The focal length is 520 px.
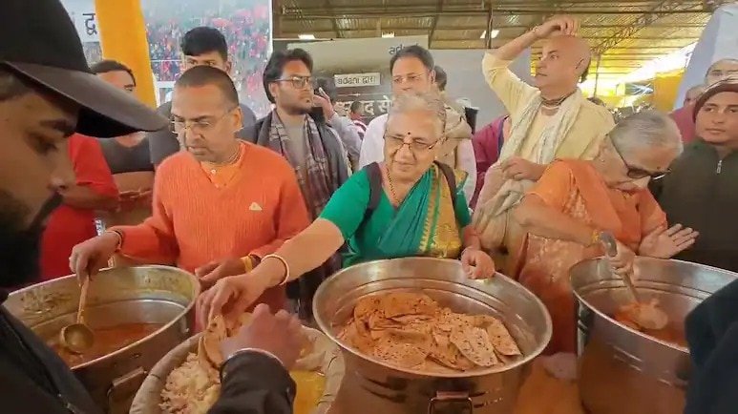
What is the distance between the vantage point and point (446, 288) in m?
1.27

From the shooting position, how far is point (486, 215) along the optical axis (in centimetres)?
158

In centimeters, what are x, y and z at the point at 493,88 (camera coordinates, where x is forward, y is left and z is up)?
(187, -45, 43)

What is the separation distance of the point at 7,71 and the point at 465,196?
1.31 metres

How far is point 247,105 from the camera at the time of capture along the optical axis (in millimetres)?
1981

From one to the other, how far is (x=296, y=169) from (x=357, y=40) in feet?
3.40

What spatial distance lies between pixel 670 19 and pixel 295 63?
29.6 feet

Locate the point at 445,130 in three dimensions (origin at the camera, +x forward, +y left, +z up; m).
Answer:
(1.49, -0.22, 0.22)

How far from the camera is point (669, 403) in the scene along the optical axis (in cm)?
91

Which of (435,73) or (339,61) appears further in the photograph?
(339,61)

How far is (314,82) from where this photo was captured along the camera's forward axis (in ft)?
7.77

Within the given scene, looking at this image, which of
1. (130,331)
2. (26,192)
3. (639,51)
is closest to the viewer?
(26,192)

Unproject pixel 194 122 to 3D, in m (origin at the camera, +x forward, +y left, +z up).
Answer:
(1.23, 0.42, 0.20)

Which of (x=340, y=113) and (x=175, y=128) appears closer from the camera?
(x=175, y=128)

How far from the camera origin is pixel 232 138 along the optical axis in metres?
1.29

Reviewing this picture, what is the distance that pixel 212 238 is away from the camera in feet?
4.22

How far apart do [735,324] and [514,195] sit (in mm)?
1091

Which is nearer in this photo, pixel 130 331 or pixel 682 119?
pixel 130 331

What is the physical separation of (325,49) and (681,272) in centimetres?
191

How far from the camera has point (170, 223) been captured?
132 centimetres

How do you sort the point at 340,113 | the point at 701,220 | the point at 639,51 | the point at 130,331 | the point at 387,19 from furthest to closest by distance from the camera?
the point at 639,51, the point at 387,19, the point at 340,113, the point at 701,220, the point at 130,331

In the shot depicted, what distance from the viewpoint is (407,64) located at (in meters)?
1.88

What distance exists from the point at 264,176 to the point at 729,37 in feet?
6.05
